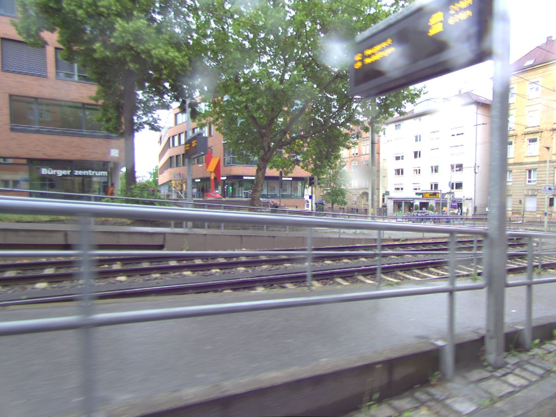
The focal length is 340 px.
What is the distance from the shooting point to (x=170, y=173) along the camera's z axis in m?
58.9

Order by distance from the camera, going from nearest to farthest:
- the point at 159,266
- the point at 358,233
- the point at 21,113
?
the point at 159,266 → the point at 358,233 → the point at 21,113

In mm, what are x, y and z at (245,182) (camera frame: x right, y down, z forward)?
(-4312, -3304, 46400)

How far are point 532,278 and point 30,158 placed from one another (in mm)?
27087

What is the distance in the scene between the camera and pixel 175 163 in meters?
57.6

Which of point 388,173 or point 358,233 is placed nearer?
point 358,233

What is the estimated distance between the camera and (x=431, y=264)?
9151mm

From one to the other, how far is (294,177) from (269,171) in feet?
17.2

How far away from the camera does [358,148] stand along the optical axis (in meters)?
72.0

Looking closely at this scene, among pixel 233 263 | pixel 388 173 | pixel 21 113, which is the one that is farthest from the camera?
pixel 388 173

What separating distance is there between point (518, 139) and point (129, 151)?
49.0 metres

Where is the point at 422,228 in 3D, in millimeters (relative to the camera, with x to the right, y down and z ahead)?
(8069, 1099, 18654)

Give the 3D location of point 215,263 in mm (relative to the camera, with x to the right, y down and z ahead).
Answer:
(-1466, 1259, 8238)

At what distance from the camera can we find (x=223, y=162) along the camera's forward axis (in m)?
43.8

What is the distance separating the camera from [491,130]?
2689 mm

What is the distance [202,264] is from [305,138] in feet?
62.2

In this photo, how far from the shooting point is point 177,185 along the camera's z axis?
200 ft

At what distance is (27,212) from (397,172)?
2350 inches

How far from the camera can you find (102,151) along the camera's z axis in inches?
974

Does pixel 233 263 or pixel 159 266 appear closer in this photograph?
pixel 159 266

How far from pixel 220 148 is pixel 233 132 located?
79.2ft

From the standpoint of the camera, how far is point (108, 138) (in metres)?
24.9

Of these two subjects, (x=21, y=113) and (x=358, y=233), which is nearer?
(x=358, y=233)
